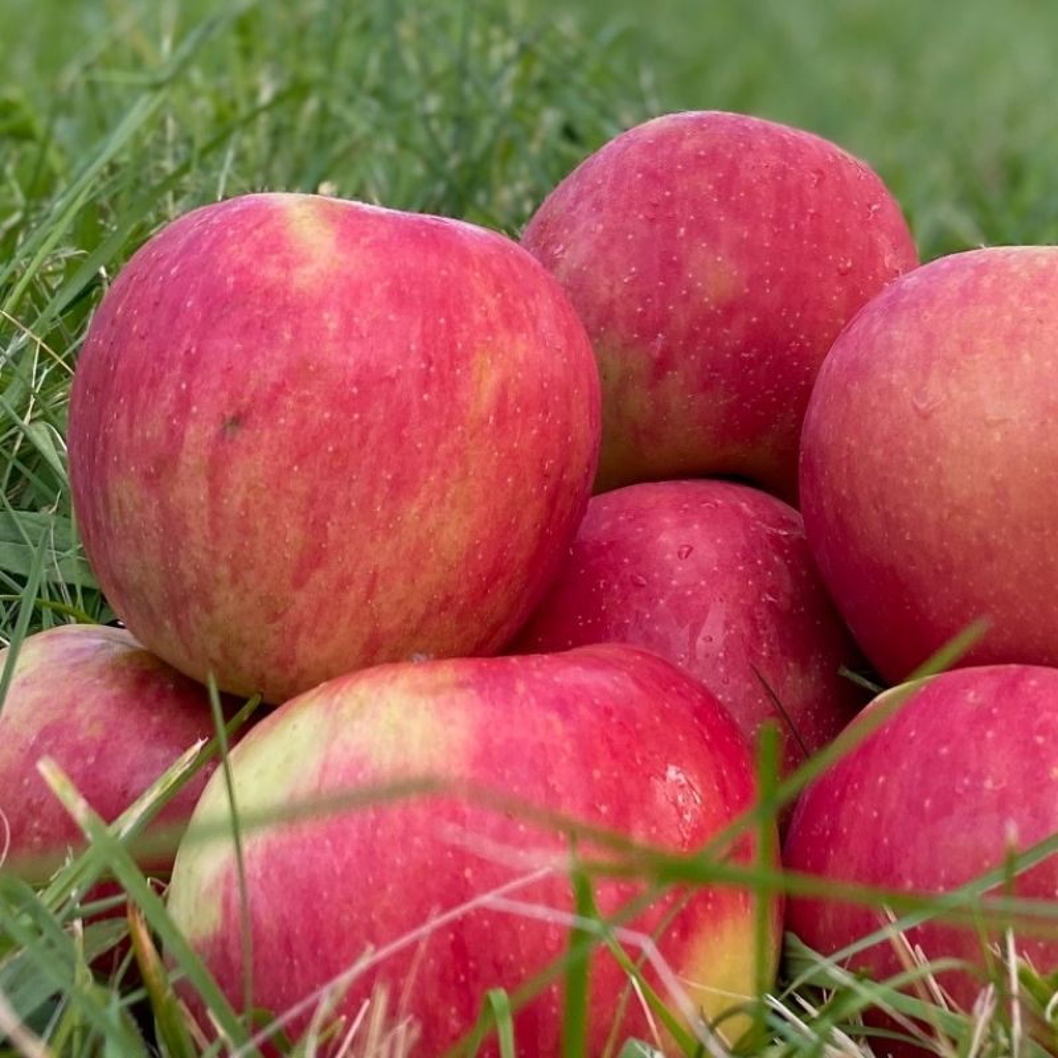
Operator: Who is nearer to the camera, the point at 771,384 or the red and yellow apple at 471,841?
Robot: The red and yellow apple at 471,841, it seems.
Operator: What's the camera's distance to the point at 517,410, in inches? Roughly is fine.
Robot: Depth: 16 inches.
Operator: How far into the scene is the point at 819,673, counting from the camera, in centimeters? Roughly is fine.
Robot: About 44 centimeters.
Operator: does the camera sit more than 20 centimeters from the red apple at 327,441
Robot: yep
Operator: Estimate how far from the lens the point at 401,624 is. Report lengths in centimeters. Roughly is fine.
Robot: Looks like 40 centimeters.
